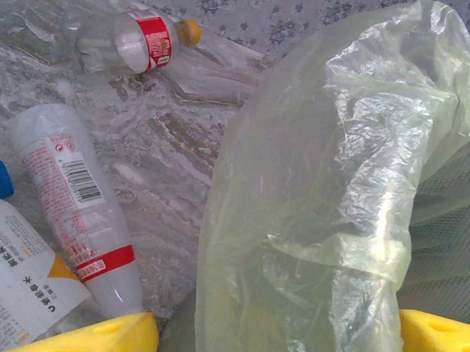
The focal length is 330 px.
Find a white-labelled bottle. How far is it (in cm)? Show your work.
Position in the image: (136, 42)
Edge pixels: (77, 50), (200, 32)
Size in the image = √((200 − 77)² + (50 − 32)²) = 124 px
Real size ≈ 14.3 cm
Distance from the camera = focal length × real size / size in the image = 330 × 14.3 / 124 = 38.1 cm
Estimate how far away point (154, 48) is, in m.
0.361
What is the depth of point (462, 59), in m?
0.110
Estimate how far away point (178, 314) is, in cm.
31.0
